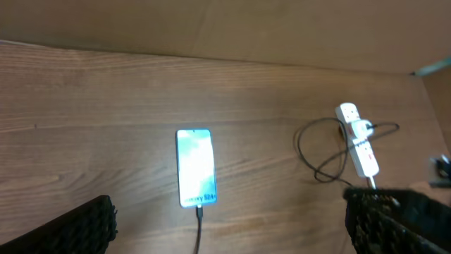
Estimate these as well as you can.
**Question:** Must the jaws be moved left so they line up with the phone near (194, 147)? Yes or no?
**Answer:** Yes

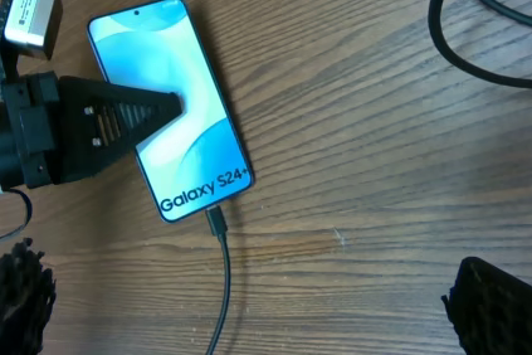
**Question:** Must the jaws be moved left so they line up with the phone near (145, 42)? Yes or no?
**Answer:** Yes

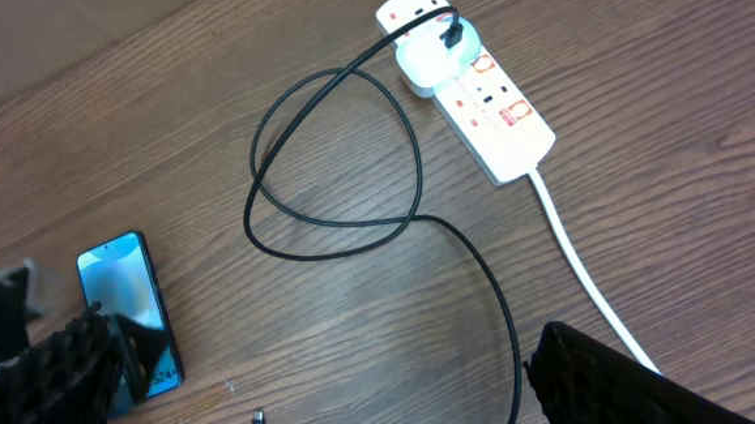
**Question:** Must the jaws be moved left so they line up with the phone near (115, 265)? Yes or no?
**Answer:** Yes

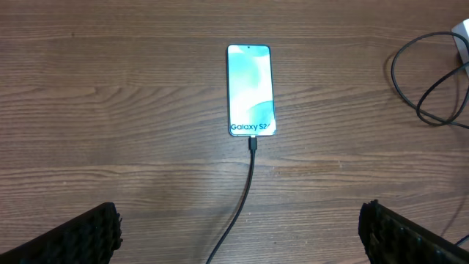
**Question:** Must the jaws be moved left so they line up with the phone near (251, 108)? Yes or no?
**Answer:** No

